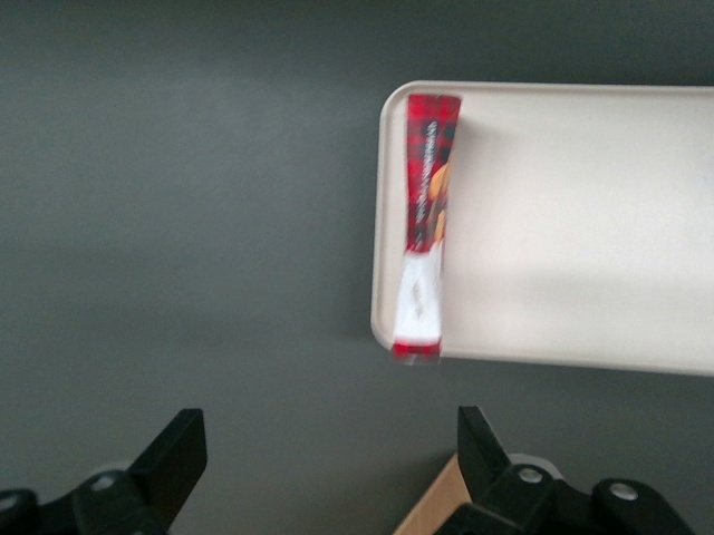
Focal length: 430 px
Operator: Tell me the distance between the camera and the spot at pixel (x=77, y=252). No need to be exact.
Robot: 48 cm.
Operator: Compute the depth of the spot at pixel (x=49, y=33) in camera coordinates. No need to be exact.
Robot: 44 cm.
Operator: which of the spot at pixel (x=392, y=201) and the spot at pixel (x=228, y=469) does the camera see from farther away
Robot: The spot at pixel (x=228, y=469).
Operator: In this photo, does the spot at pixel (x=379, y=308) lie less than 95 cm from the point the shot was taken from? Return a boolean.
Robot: True
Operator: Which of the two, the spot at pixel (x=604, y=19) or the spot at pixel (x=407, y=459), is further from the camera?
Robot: The spot at pixel (x=407, y=459).
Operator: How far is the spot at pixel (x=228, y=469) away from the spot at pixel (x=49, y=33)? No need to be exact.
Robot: 51 cm.
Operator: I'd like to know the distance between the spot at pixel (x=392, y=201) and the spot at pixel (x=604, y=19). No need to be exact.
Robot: 24 cm.
